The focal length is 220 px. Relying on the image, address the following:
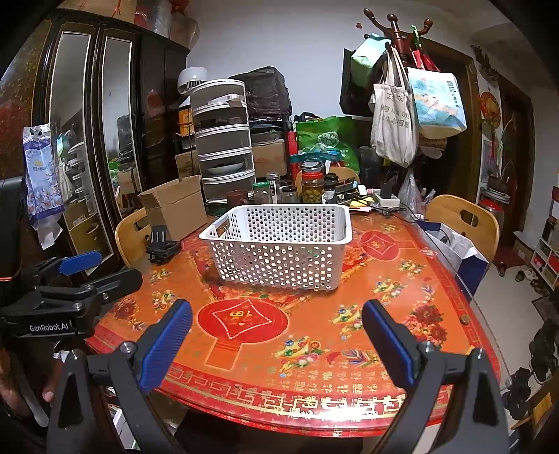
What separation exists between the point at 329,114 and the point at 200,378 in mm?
1685

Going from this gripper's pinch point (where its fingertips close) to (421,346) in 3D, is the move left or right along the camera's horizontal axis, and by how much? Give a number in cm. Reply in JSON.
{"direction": "right", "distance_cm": 5.9}

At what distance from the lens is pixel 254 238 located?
627 millimetres

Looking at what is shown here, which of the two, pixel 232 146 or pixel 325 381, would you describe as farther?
pixel 232 146

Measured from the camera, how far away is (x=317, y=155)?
48.56 inches

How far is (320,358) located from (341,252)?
185 mm

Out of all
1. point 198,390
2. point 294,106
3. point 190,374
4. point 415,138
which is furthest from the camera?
point 294,106

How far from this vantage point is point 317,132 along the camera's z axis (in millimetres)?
1222

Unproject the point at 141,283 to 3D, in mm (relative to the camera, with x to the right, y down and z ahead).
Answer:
(-109, 35, 145)

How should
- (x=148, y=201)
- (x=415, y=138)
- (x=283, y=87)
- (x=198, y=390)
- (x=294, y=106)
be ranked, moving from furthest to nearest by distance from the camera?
1. (x=294, y=106)
2. (x=283, y=87)
3. (x=415, y=138)
4. (x=148, y=201)
5. (x=198, y=390)

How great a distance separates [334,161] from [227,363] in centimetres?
124.0

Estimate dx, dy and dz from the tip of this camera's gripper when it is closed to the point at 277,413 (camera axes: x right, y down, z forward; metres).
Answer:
(-0.001, 0.195, 0.089)

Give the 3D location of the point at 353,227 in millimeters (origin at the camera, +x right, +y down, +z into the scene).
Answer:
(256, -42, 692)

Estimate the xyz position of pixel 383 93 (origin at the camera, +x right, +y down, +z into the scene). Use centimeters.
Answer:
(50.6, -69.8, 75.5)

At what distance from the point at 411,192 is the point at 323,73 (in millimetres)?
1138

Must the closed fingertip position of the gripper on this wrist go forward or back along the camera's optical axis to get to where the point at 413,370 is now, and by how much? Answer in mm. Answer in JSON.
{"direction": "back", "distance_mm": 71}

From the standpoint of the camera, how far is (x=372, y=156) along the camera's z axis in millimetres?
1229

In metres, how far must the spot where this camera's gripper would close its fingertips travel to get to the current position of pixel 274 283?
0.319

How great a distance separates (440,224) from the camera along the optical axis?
69.3 cm

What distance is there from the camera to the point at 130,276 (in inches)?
5.33

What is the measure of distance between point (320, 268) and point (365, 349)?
0.553 ft

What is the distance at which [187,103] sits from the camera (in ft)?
3.916

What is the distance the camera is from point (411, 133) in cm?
75.5

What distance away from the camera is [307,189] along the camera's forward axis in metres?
0.849

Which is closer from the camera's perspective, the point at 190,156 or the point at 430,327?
the point at 430,327

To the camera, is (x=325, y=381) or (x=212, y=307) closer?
(x=325, y=381)

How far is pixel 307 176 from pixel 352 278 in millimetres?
510
